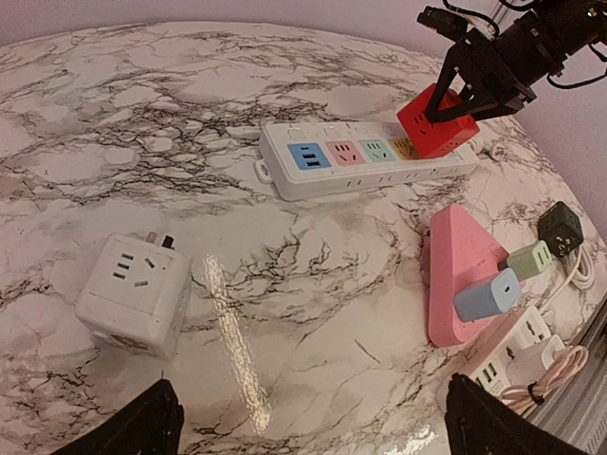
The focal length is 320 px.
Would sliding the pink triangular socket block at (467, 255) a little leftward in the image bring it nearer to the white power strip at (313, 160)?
yes
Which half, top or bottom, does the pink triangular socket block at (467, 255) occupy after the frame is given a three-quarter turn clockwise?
top
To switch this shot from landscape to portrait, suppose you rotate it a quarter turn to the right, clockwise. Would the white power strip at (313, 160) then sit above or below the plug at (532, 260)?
above
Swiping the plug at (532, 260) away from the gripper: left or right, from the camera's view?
right
